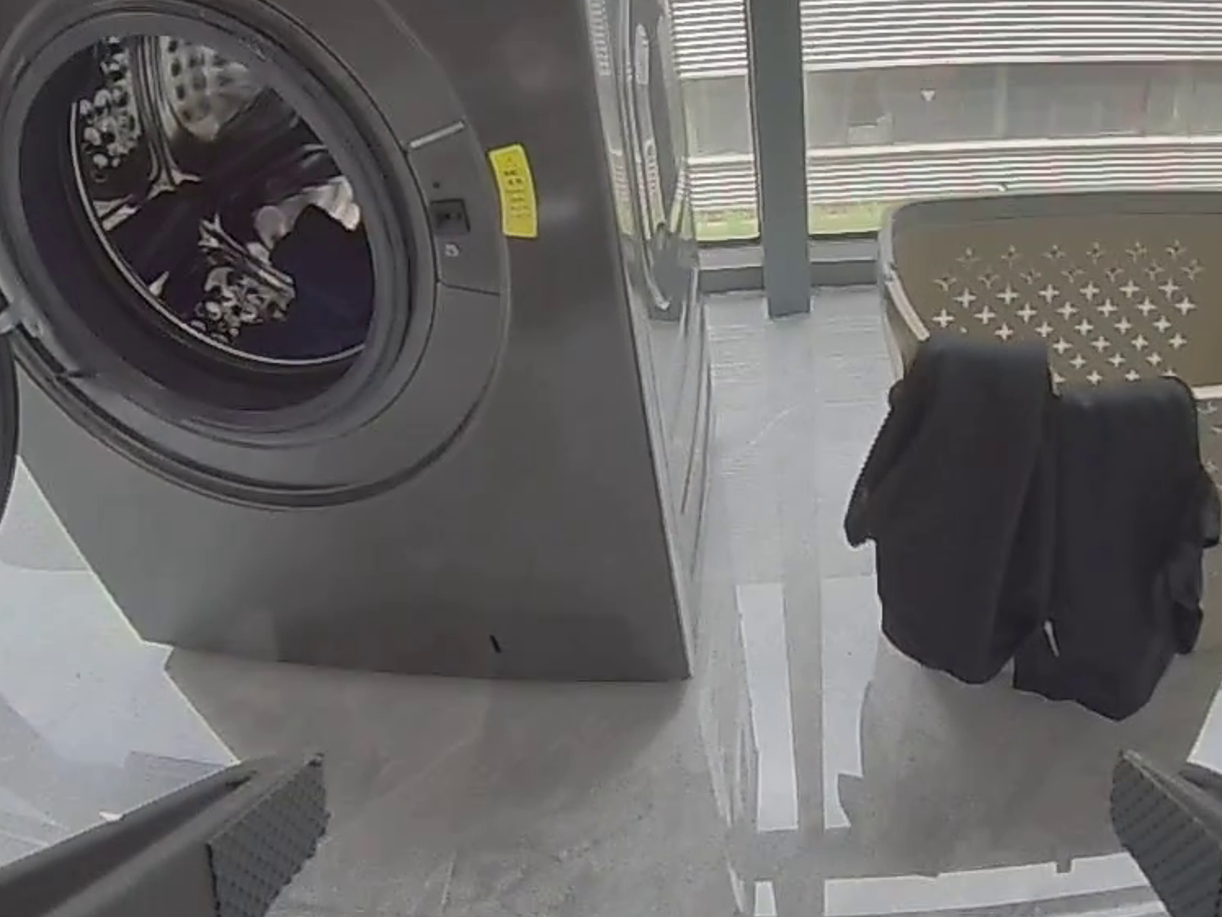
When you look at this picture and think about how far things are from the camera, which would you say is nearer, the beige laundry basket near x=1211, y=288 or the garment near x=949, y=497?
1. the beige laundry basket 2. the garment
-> 2.
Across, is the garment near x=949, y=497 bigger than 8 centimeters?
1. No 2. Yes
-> 2.
